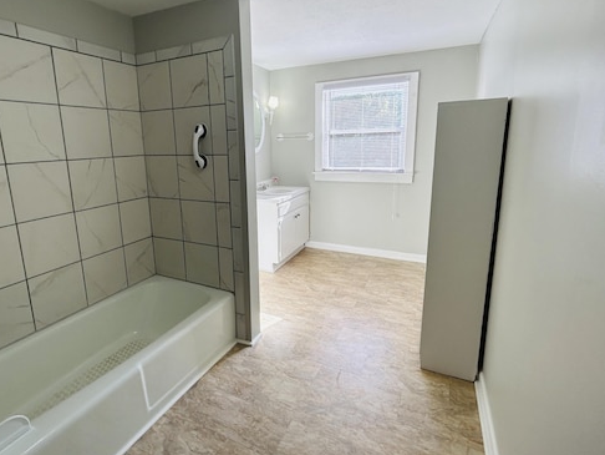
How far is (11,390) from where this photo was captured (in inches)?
59.1

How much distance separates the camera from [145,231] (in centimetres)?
224

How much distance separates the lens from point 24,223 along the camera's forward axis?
151cm

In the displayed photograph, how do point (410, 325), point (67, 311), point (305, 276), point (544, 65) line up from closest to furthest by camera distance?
1. point (544, 65)
2. point (67, 311)
3. point (410, 325)
4. point (305, 276)

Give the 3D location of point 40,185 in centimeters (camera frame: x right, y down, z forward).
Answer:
(-140, -23, 155)

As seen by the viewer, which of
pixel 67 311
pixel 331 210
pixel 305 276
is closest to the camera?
pixel 67 311

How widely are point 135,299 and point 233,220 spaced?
91 cm

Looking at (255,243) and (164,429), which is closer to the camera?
(164,429)

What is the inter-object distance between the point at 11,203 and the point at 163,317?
1.19m

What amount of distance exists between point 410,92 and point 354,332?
241cm

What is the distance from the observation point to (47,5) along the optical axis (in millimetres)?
1460

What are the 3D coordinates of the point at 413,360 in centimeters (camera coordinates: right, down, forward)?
(66, 81, 216)

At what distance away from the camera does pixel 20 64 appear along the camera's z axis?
1383 millimetres

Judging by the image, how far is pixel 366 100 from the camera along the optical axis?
351 centimetres

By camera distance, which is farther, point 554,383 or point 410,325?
point 410,325

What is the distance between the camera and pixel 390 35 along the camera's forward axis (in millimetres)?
2683

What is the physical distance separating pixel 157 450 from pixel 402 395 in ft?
4.11

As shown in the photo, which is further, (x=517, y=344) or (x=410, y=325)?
(x=410, y=325)

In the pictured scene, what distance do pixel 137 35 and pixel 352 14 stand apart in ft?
4.84

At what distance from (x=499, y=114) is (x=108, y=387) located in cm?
217

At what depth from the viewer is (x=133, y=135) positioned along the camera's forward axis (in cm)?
205

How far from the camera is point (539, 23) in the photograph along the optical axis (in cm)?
120

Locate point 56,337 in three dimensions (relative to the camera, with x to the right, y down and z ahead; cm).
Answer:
(-138, 61, 170)
